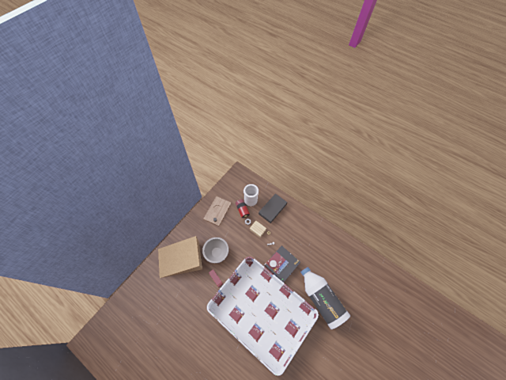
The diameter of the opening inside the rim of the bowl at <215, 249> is 7.5 cm.
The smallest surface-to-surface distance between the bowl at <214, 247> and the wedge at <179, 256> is 1.3 cm.
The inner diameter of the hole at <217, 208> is 3.1 cm.
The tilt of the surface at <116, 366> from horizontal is 0 degrees.
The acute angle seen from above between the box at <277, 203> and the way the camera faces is 38 degrees.
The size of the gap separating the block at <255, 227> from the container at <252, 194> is 6.6 cm.
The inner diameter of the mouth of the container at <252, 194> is 4.2 cm.
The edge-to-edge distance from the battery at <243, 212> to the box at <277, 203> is 3.1 cm.
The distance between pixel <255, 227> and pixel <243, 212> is 6.9 cm.
